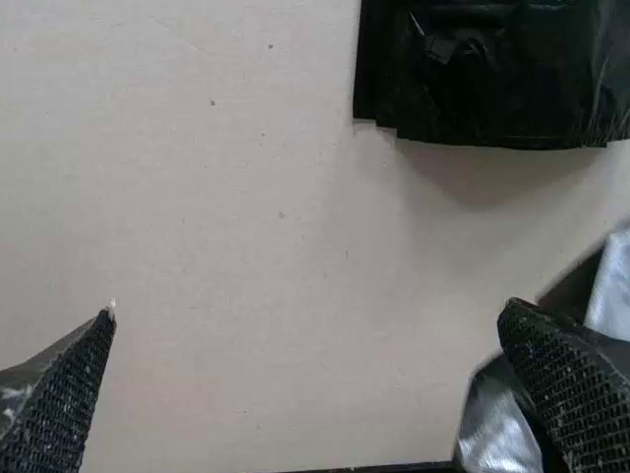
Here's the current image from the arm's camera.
The distance between the lens and the point at (409, 141) is 547 millimetres.
Depth comparison of the point at (284, 218) and the point at (567, 423): the farther is the point at (284, 218).
In this image, the depth of the point at (116, 200) is roughly 515 millimetres.
By my estimate, the point at (469, 99) is 483 millimetres from the camera.
